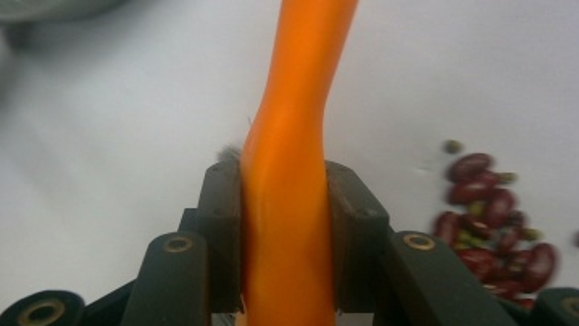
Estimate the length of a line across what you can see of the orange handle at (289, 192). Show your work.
Actual span ≈ 1.9 cm
Opposite edges: (242, 190), (326, 194)
Span in pixels = √((326 − 242)² + (194 − 190)²) = 84 px
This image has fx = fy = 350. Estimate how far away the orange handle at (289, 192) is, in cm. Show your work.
Depth = focal length × actual span / span in pixels = 350 × 1.9 / 84 = 7.9 cm
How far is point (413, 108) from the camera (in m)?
0.13
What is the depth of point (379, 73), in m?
0.14
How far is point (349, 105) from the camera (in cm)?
14.1
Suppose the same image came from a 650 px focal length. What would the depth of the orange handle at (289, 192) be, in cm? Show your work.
Depth = focal length × actual span / span in pixels = 650 × 1.9 / 84 = 14.7 cm
